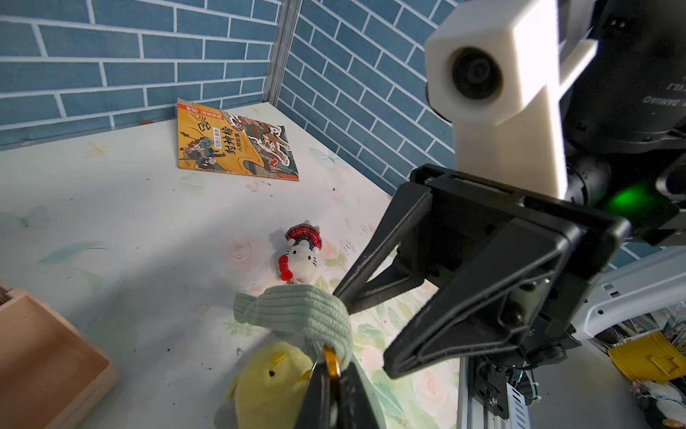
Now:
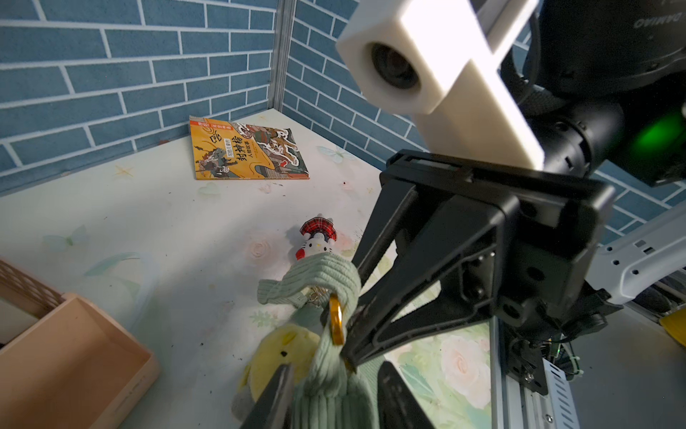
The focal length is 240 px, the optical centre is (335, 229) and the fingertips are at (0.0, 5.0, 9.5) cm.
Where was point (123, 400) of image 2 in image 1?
[71, 413]
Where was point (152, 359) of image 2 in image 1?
[110, 366]
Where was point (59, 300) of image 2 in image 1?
[5, 296]
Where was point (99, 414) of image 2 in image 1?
[43, 425]
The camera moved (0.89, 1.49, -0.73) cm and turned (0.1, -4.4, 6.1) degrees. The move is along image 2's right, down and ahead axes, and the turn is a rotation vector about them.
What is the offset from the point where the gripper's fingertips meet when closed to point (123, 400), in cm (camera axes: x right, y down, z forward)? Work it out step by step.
Match in image 1: (71, 413)
Lens distortion: small
With the camera's turn undone = (71, 413) rotated by (-0.1, 4.4, -6.1) degrees = (127, 424)
Disparity in y = 424 - 400 = 24 px
Pixels from centre = 424 - 229 = 195 px
Depth = (focal length · move down - pixels from centre · move ahead) / disparity = (240 · 1.49 - 195 · (-0.73)) / 24 = (357.6 - (-142.35)) / 24 = 499.95 / 24 = 20.8 cm
Right of the camera ≈ -18.5 cm
Down from the camera ≈ 13.8 cm
From the fingertips = (right, down, depth) - fingertips = (-18.5, 13.8, 20.8) - (0.0, 5.0, 9.5) = (-18.5, 8.8, 11.3) cm
If I closed now, would that point be between the fingertips? no
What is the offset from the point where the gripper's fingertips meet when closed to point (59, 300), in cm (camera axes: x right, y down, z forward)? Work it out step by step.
Match in image 1: (5, 296)
Lens distortion: small
With the camera's turn undone = (5, 296) rotated by (-0.1, 4.4, -6.1) degrees = (61, 321)
Disparity in y = 321 - 300 = 21 px
Pixels from centre = 321 - 229 = 92 px
Depth = (focal length · move down - pixels from centre · move ahead) / disparity = (240 · 1.49 - 92 · (-0.73)) / 21 = (357.6 - (-67.16)) / 21 = 424.76 / 21 = 20.2 cm
Right of the camera ≈ -23.3 cm
Down from the camera ≈ 5.5 cm
From the fingertips = (right, down, depth) - fingertips = (-23.3, 5.5, 20.2) - (0.0, 5.0, 9.5) = (-23.3, 0.5, 10.7) cm
If I closed now, would that point be between the fingertips? no
